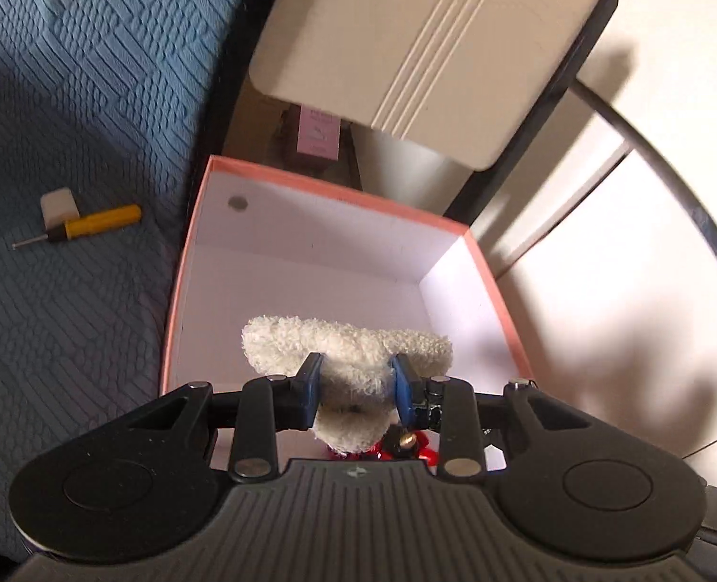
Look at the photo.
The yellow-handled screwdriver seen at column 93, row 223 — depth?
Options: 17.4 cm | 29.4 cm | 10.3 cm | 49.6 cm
29.4 cm
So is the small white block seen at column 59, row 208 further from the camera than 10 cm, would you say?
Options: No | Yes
Yes
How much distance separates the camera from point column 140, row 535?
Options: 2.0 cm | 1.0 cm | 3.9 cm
3.9 cm
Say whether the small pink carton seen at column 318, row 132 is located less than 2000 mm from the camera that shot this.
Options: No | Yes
Yes
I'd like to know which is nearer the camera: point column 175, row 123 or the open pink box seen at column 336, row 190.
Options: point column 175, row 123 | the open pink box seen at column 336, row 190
point column 175, row 123
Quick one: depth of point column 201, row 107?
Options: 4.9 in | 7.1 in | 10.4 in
10.4 in
